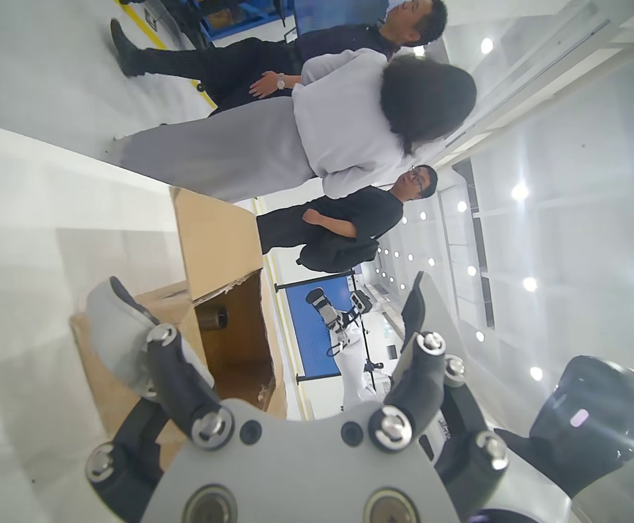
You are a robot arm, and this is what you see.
Camera-wise, the spot at x=547, y=342 or the spot at x=427, y=501, which is closer? the spot at x=427, y=501
Guess how far the spot at x=528, y=222 is from the lens. roughly 396 centimeters
What distance separates the spot at x=540, y=256 from the spot at x=150, y=329? roughly 549 centimeters
Estimate depth: the spot at x=540, y=256. roughly 378 centimeters
how far is it the spot at x=547, y=342 to the spot at x=528, y=222 roughly 206 centimeters
I'm wondering how far the spot at x=427, y=501 is from the spot at x=497, y=379. roughly 644 centimeters
How far does the spot at x=427, y=227 lie from the point of view of this shot? roughly 642 centimeters
Check whether the distance from the camera to the spot at x=150, y=329 is below 5 centimeters. no
